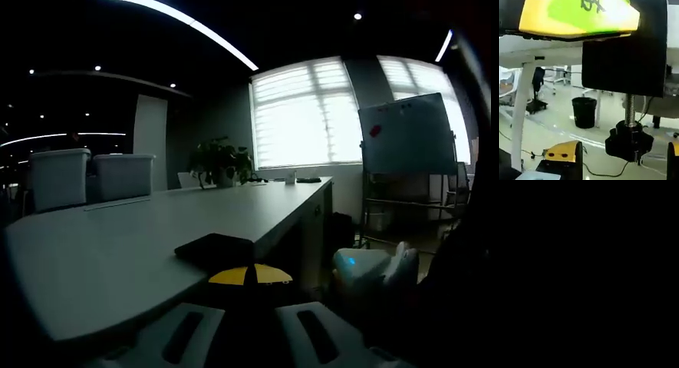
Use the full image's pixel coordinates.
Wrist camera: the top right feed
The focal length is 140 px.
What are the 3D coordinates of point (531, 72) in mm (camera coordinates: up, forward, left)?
(71, 584, 260)

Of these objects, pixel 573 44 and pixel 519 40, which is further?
pixel 519 40

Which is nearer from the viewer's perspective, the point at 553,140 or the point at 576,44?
the point at 576,44

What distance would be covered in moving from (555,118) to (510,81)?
686mm

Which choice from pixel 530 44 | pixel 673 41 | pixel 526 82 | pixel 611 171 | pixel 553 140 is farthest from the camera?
pixel 553 140

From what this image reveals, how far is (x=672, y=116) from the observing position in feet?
2.58

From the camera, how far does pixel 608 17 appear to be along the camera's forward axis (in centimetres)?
4.8

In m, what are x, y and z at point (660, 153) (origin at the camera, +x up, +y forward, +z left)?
(-0.514, 0.903, -0.515)

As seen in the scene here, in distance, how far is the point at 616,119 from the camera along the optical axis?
1.65 metres

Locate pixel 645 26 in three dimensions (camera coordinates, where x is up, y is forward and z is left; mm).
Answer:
(30, 58, -26)

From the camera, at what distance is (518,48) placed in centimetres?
12.7

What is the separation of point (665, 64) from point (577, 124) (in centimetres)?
146.8

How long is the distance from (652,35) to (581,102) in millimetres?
1432

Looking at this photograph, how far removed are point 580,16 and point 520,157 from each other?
0.82m

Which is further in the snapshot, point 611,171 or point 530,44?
point 611,171

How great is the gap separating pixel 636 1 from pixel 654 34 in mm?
21

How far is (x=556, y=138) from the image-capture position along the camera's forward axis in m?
1.23

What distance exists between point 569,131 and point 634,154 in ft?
4.46

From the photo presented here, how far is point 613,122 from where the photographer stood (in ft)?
5.12

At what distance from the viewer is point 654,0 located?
0.05 metres

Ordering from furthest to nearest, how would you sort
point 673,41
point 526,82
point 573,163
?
point 526,82
point 573,163
point 673,41

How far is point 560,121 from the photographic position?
1.58 m

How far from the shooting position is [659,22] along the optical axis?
0.178 ft
